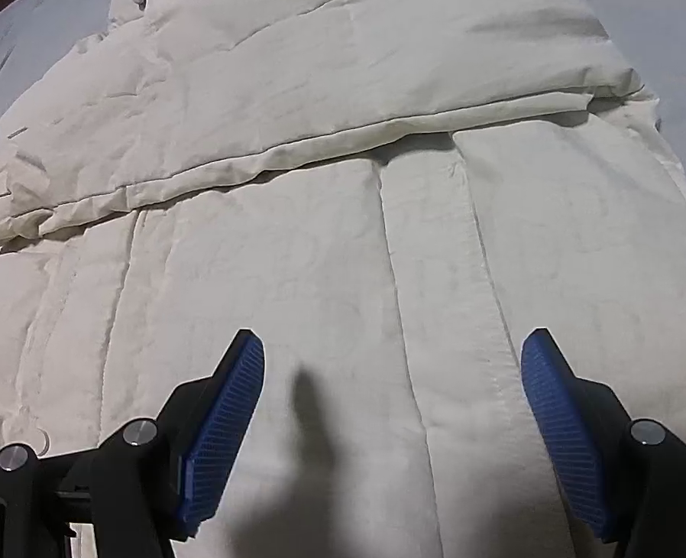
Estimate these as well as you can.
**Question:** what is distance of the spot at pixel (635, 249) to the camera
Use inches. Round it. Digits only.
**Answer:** 5

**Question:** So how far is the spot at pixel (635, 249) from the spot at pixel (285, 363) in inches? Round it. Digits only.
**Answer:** 5

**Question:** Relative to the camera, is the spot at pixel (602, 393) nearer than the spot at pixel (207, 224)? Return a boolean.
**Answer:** true

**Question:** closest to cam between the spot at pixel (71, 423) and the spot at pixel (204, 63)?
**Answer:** spot at pixel (71, 423)

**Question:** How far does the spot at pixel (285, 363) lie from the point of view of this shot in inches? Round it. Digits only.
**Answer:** 6

